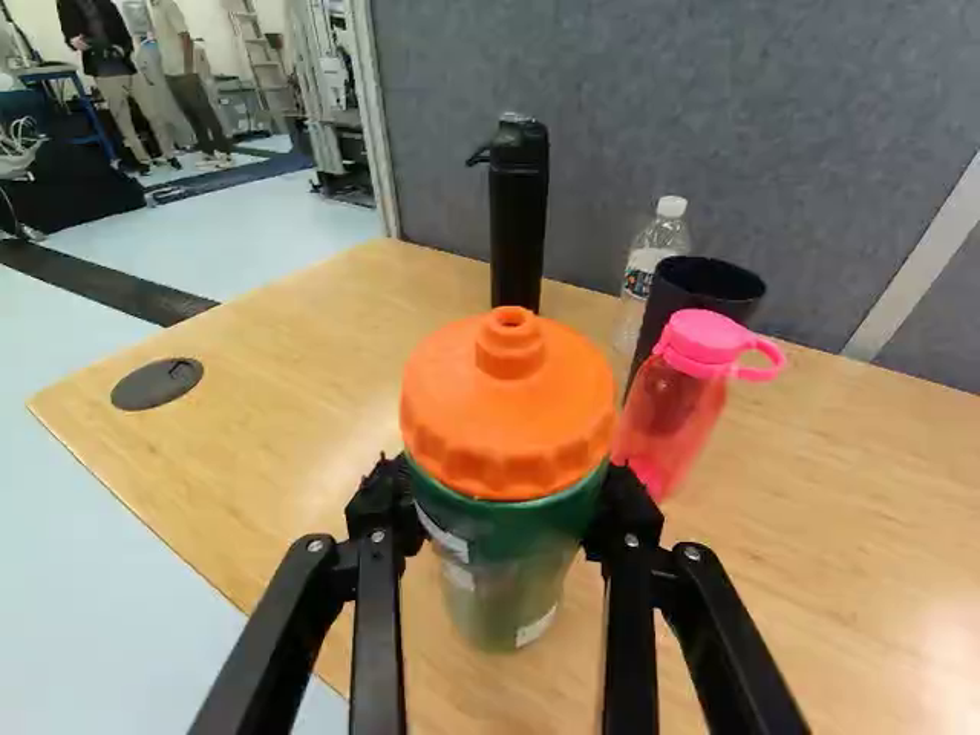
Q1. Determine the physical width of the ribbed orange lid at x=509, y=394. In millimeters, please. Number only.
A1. 59

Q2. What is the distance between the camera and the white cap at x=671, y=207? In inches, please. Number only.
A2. 15

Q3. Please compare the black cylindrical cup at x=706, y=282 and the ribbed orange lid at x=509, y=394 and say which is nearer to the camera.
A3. ribbed orange lid

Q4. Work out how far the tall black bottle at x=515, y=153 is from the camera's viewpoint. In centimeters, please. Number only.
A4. 40

